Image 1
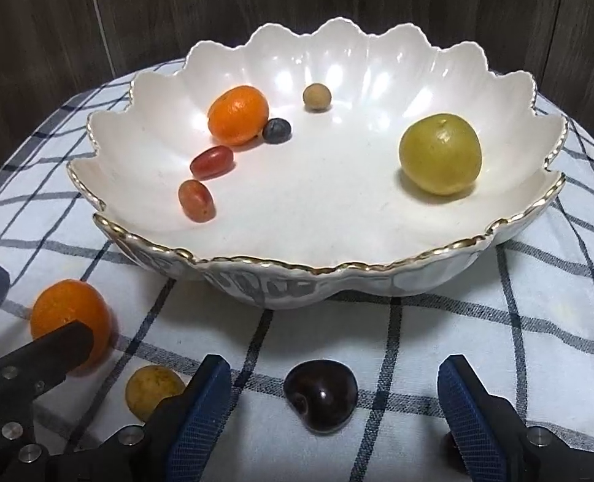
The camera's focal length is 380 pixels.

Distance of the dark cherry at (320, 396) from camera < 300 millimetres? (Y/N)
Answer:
Y
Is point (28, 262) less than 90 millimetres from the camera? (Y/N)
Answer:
N
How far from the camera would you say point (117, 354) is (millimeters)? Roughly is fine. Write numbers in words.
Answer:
one hundred sixty-eight millimetres
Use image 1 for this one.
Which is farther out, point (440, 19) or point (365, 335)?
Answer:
point (440, 19)
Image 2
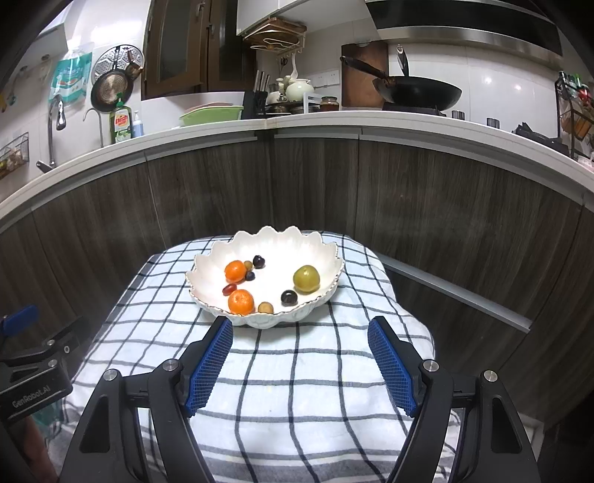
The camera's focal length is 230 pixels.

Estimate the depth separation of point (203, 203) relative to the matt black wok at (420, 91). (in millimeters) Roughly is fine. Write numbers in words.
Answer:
two hundred seven millimetres
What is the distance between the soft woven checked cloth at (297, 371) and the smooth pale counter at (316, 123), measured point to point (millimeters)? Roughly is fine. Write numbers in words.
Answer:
six hundred three millimetres
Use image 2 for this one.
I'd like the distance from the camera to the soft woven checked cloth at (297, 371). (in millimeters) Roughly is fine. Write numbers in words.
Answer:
two hundred seventy-five millimetres
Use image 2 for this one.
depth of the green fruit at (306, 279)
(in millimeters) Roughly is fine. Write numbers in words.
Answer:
three hundred ninety-one millimetres
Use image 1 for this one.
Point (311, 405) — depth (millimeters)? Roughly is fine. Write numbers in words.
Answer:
one hundred twenty-eight millimetres
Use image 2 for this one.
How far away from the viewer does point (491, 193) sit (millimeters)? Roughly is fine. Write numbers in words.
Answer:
three hundred thirty-eight millimetres
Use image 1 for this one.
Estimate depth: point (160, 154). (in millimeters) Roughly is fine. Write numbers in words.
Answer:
two hundred fifty millimetres
